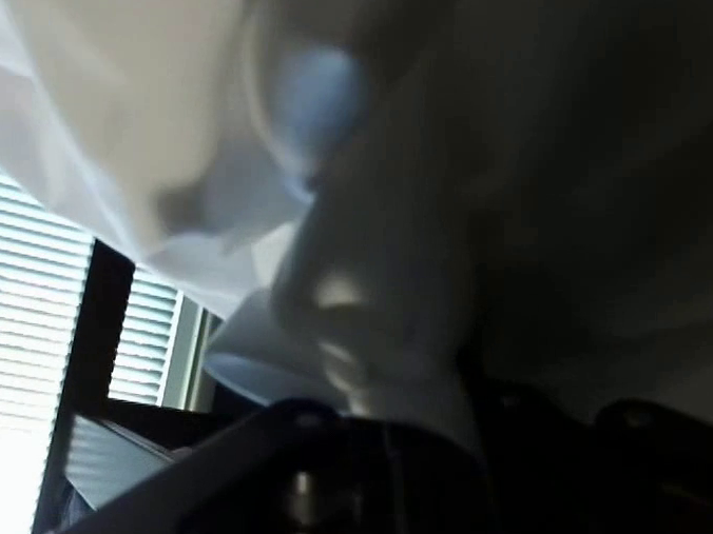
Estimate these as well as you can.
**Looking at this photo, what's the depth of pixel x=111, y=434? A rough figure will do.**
888 millimetres.

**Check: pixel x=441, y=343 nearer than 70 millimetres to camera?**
No.

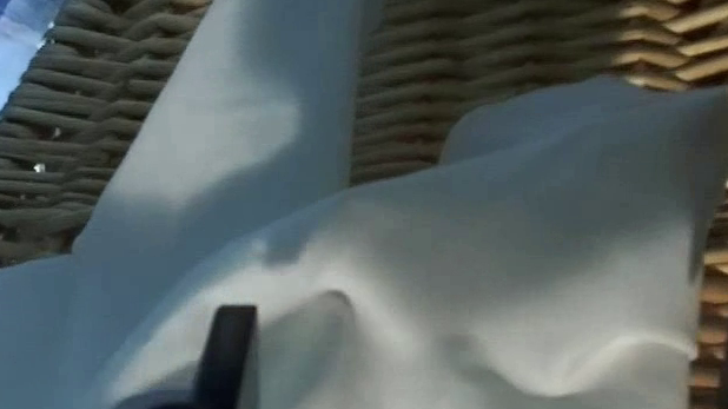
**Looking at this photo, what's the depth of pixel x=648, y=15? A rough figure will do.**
353 millimetres.

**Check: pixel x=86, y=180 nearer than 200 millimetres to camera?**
No.

